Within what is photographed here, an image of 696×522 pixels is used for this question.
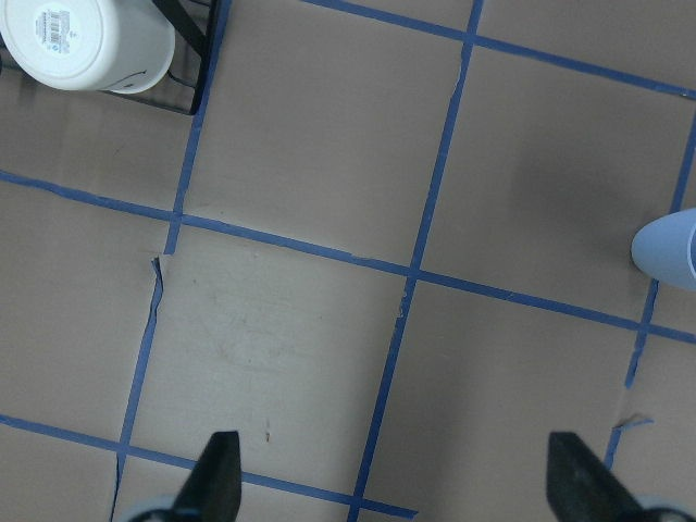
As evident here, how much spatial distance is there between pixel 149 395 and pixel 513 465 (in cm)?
37.6

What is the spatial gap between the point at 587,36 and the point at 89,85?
456 mm

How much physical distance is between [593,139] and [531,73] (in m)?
0.091

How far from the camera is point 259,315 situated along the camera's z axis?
506mm

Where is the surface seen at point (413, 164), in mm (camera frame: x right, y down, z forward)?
(63, -98, 503)

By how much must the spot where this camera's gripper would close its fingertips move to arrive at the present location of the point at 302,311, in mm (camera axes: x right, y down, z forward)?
(-61, -9, 346)

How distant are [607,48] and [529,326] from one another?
289mm

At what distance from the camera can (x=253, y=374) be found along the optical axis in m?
0.507

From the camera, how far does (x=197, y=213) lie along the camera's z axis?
0.501 m

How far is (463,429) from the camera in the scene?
51.3 cm

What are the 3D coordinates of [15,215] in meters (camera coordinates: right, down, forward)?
(-0.332, -0.047, 0.498)

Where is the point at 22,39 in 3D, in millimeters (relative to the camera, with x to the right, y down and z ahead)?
(-223, -152, 340)

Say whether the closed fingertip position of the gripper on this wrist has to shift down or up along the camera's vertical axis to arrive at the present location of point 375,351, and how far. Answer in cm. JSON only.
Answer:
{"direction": "down", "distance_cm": 3.2}

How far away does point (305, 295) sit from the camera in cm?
50.5

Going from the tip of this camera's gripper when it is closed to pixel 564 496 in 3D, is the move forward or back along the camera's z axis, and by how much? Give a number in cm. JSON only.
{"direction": "back", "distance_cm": 2.7}

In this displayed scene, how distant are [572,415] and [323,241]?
12.16 inches

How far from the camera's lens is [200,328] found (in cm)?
50.5

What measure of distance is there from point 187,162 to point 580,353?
0.438m

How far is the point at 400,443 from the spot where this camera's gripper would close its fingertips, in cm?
37.5

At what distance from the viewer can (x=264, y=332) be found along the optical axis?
50.6 centimetres

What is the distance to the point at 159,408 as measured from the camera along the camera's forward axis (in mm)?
507

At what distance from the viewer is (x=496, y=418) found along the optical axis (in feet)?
1.682
